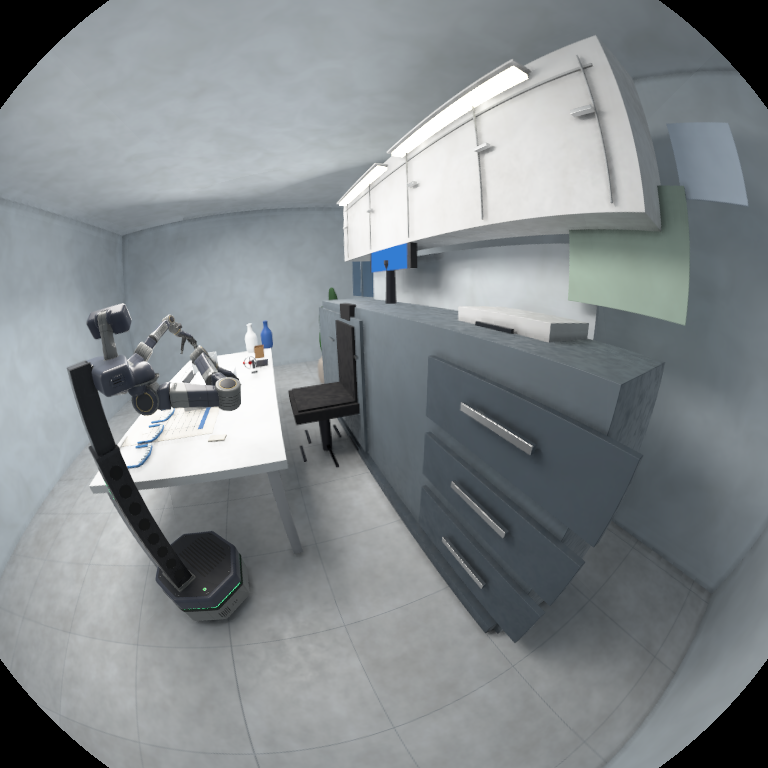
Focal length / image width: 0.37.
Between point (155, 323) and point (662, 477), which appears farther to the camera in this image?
point (155, 323)

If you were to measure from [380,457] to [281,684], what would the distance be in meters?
1.693

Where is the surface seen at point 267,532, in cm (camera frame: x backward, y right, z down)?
(-161.9, -78.0, 99.5)

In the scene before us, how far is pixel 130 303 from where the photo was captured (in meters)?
3.745

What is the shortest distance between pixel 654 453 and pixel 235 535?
278.8 cm

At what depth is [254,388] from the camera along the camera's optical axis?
6.792ft

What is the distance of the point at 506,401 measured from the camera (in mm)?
819

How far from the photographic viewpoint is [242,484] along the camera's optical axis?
2.070 meters

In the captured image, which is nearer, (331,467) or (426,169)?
(426,169)

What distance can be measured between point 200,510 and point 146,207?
4227mm

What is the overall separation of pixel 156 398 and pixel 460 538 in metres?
1.346

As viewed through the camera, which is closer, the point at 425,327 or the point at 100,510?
the point at 425,327

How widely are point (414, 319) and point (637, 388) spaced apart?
1.036 m

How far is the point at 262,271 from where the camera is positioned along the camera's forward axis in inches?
185.01

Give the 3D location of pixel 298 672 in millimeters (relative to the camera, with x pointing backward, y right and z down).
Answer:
(-765, -385, 1300)

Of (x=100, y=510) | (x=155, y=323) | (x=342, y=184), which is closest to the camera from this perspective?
(x=100, y=510)

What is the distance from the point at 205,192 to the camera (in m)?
2.832

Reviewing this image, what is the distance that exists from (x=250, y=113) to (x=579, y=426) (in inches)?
114.87

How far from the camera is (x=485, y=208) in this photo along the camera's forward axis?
1182 millimetres

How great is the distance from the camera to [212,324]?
461.4 cm

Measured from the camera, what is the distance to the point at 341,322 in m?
2.376

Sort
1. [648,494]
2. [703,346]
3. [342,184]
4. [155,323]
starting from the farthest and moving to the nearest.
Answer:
[155,323] > [342,184] > [648,494] > [703,346]

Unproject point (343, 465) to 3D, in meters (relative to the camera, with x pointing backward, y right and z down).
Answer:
(-2.384, -0.351, 0.707)
